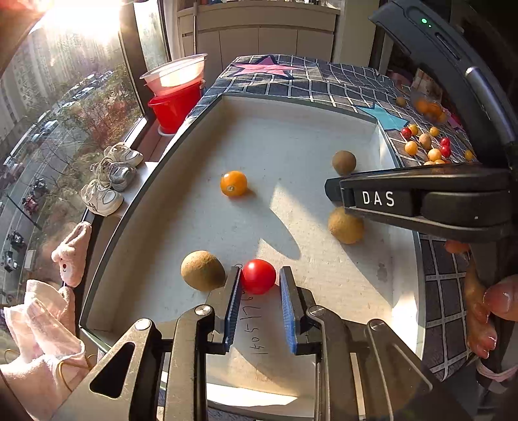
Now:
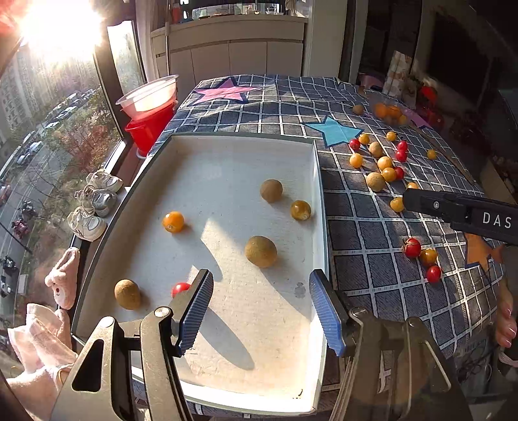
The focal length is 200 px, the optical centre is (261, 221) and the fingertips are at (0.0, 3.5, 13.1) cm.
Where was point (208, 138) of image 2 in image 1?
[264, 102]
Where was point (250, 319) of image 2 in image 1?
[334, 305]
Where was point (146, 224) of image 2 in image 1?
[192, 186]
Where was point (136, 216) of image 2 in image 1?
[177, 178]
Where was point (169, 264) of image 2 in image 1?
[228, 235]
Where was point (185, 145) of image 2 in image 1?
[236, 107]
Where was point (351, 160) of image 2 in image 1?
[407, 148]
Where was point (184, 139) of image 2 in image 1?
[236, 101]
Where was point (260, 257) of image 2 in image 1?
[351, 230]
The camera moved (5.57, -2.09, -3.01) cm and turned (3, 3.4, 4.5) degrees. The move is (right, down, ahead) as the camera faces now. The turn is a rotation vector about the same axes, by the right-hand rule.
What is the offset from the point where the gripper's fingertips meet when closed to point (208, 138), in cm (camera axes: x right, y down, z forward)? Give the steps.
Match in image 1: (264, 102)
Lens distortion: too large to triangulate
Depth by eye ≈ 26.3 cm
Right of the camera ≈ -7.6 cm
Down from the camera ≈ -11.8 cm
From the fingertips = (right, down, depth) - fingertips = (-7.6, -11.8, 26.3) - (0.0, 3.5, 13.1) = (-7.6, -15.3, 13.2) cm
Between the fingers? no
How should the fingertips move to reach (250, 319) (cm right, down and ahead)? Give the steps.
Match in image 1: (334, 305)
Lens distortion: too large to triangulate
Depth by eye ≈ 15.0 cm
Right of the camera ≈ -0.8 cm
Down from the camera ≈ 8.1 cm
From the fingertips = (right, down, depth) - fingertips = (-0.8, 8.1, 15.0) - (0.0, 3.5, 13.1) = (-0.8, 4.6, 1.9) cm
Between the fingers? no
